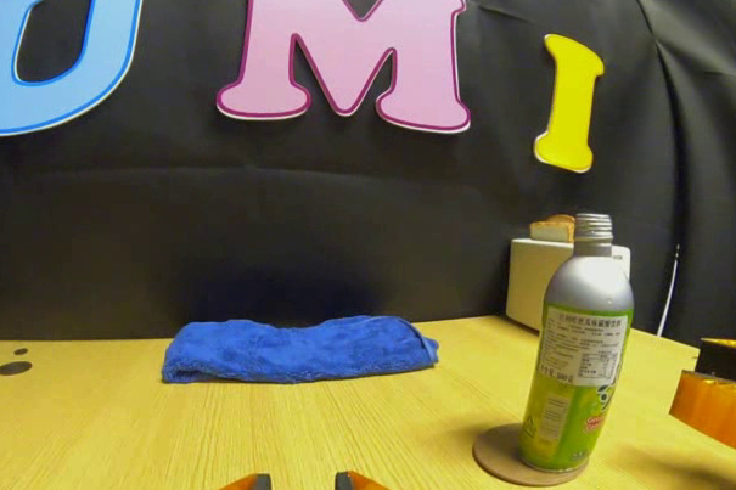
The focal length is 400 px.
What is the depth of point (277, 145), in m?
0.524
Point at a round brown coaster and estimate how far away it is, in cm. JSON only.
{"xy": [496, 457], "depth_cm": 25.2}
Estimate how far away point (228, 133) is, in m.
0.502
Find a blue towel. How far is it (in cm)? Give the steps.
Location: (248, 350)
Edges: (166, 354), (436, 346)
Span in pixels = sqrt((436 - 166)^2 + (354 - 346)^2) = 270 px
True span: about 33.4 cm
Depth = focal length * true span / span in pixels = 400 * 33.4 / 270 = 49.5 cm
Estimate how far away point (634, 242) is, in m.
0.685
